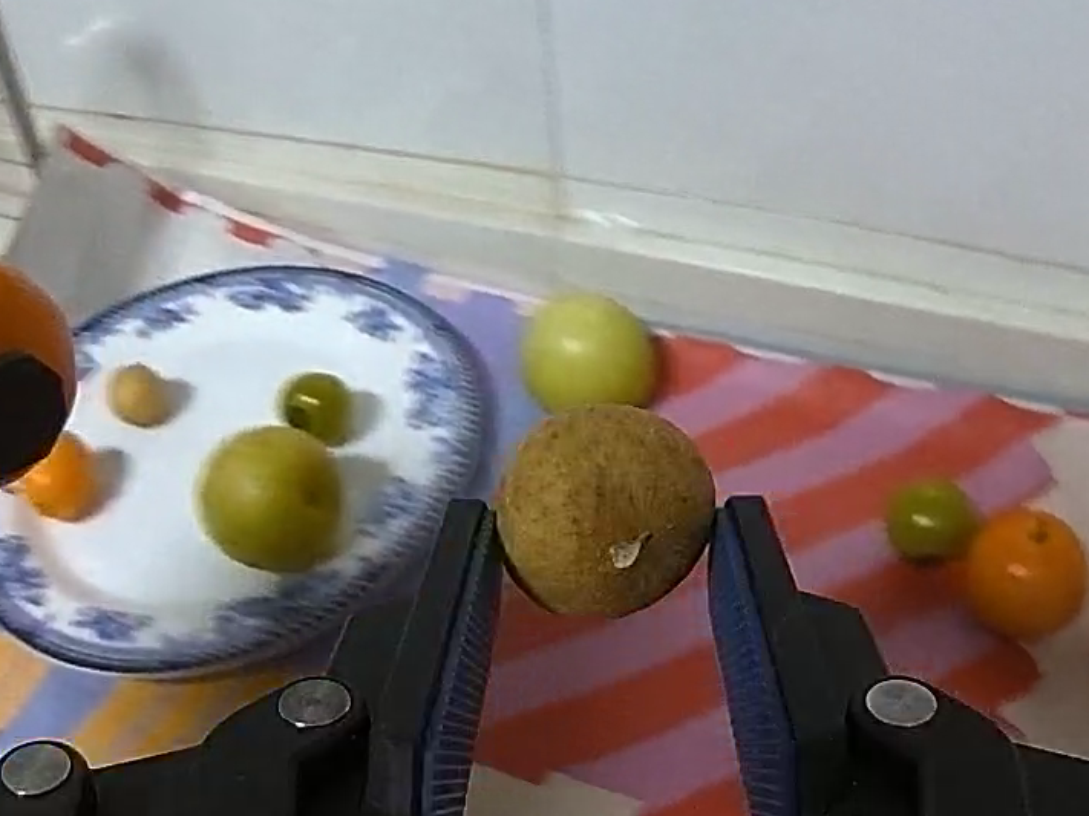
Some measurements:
Prompt: Suppose a pointer is wrongly resting on the brownish round fruit at (610, 499) instead of the big yellow-green fruit at (270, 492). To fix it, should it slide right or left in the picture?
Response: left

Prompt: If the image were mistakenly rotated a full 360 degrees, which side of centre would the big yellow-green fruit at (270, 492) land on, left or right?
Response: left

